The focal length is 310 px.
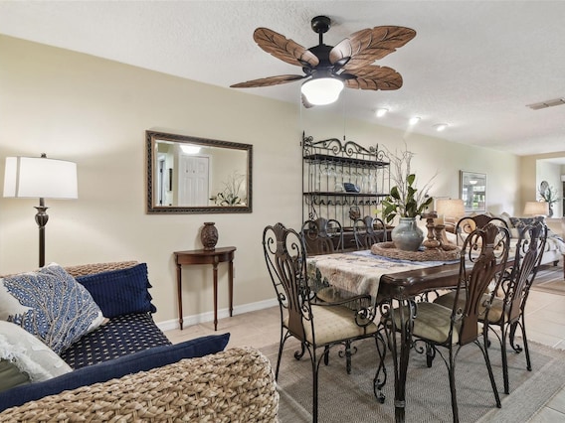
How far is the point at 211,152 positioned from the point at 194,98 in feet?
1.87

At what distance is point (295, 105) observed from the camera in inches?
158

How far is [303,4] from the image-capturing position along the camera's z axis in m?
2.01

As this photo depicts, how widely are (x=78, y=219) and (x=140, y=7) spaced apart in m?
1.76

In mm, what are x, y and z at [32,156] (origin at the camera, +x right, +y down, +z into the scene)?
(-1997, -442, 2578)

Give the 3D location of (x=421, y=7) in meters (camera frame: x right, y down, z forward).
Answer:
(0.92, -1.34, 2.02)

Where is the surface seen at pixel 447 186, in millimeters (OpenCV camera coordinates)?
(3242, -497, 6000)

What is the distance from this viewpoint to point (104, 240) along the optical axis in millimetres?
2852

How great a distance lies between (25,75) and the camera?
2542mm

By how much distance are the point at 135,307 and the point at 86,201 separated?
4.14 feet

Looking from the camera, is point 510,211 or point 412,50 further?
point 510,211

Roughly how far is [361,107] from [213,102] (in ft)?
6.43

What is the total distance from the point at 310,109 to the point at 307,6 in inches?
83.4

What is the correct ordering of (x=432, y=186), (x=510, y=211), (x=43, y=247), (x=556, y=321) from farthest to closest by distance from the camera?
(x=510, y=211) > (x=432, y=186) > (x=556, y=321) > (x=43, y=247)

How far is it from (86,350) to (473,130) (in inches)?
237

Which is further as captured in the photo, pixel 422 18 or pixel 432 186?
pixel 432 186

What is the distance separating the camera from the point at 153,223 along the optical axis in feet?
10.1

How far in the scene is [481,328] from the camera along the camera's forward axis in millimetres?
1979

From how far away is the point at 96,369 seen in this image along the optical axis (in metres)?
0.78

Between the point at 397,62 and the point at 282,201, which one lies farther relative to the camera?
the point at 282,201

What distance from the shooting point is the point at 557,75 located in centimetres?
298

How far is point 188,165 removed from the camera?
10.8 ft

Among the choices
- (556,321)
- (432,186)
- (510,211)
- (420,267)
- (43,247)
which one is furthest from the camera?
(510,211)
